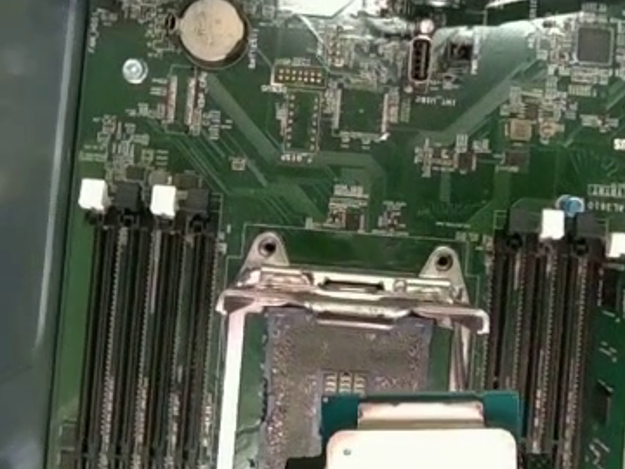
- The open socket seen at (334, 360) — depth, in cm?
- Roughly 21.5 cm.
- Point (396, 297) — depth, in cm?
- Roughly 20.6 cm.
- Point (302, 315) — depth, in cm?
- Roughly 21.6 cm.
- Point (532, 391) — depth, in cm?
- Roughly 21.3 cm.
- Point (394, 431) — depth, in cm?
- Roughly 14.9 cm.
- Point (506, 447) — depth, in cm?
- Roughly 14.4 cm.
